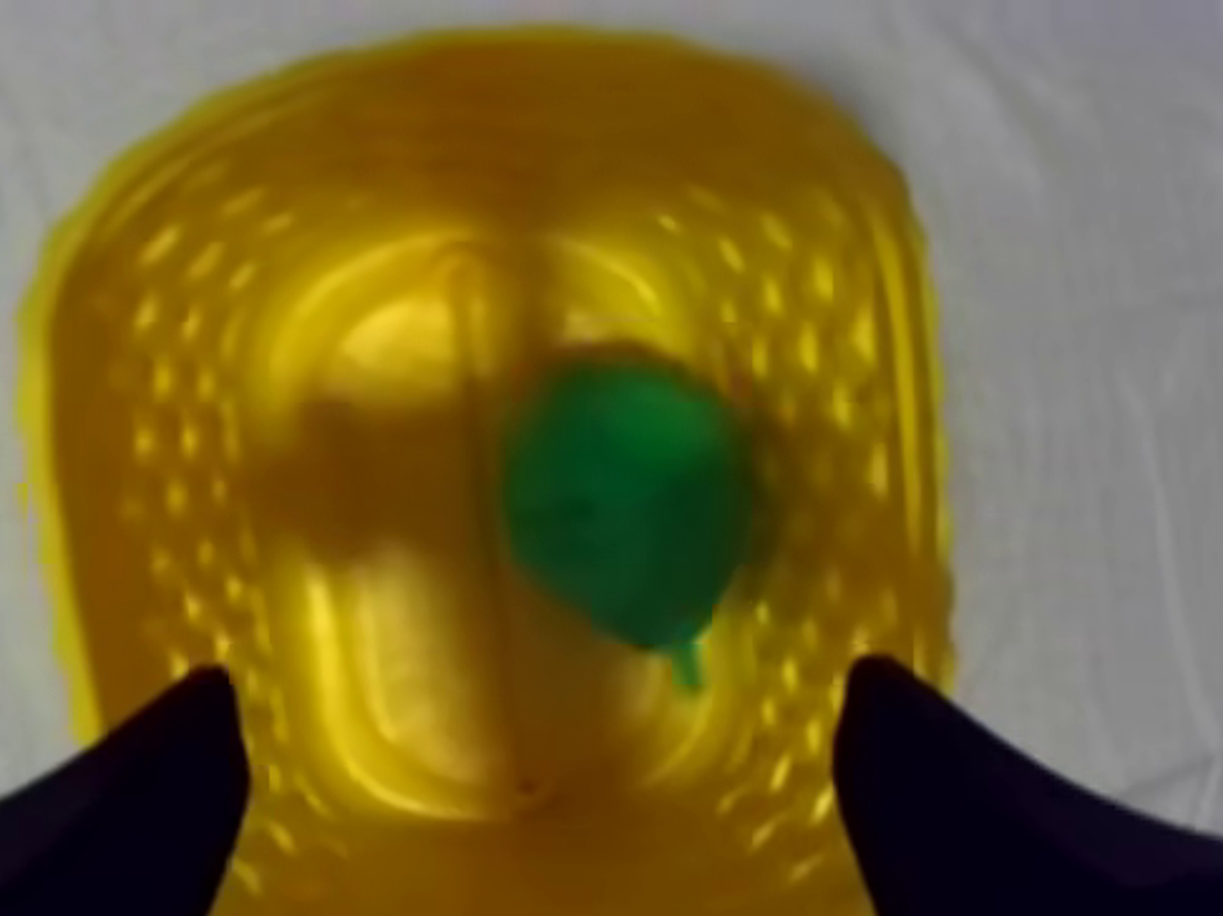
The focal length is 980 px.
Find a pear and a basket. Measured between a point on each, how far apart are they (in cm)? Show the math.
Pear: pixel (632, 499), depth ≈ 25.6 cm
Basket: pixel (134, 378), depth ≈ 20.2 cm
Difference across the image ≈ 11.6 cm
Depth difference = 25.6 − 20.2 = 5.4 cm
Distance = √(difference across the image² + depth difference²) = √(11.6² + 5.4²) = 12.8 cm
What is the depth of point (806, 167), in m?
0.195
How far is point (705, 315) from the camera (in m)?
0.270
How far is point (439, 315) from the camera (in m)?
0.273
